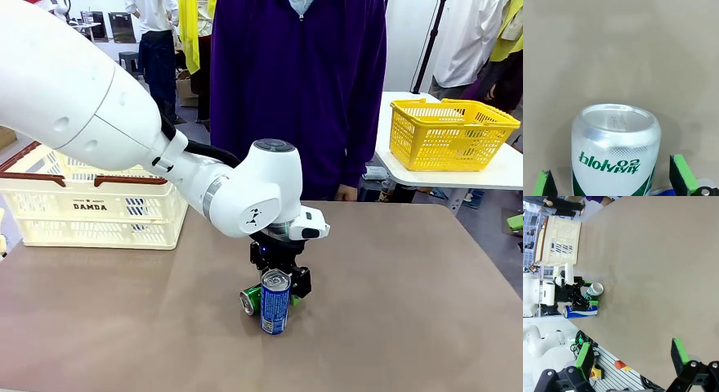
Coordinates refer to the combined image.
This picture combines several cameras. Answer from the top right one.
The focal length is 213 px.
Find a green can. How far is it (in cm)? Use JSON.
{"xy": [615, 158], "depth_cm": 10.2}
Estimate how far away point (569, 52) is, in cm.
13.8
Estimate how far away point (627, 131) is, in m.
0.11
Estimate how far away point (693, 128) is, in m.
0.17
